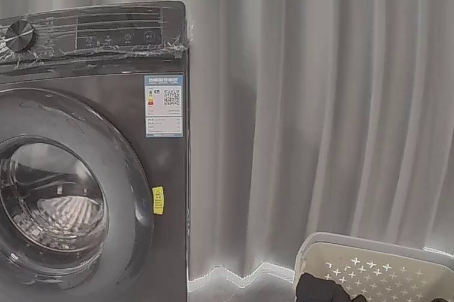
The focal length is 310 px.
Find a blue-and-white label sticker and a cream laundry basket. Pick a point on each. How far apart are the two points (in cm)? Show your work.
Blue-and-white label sticker: pixel (164, 89), depth ≈ 52.4 cm
Cream laundry basket: pixel (396, 278), depth ≈ 66.1 cm
Difference across the image ≈ 67.6 cm
Depth difference = 66.1 - 52.4 = 13.7 cm
Straight-line distance = √(difference across the image² + depth difference²) = √(67.6² + 13.7²) = 69.0 cm
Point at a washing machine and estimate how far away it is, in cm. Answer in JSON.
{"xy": [52, 121], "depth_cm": 51.2}
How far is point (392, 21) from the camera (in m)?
0.861
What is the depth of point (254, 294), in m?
1.072
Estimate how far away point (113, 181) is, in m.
0.549
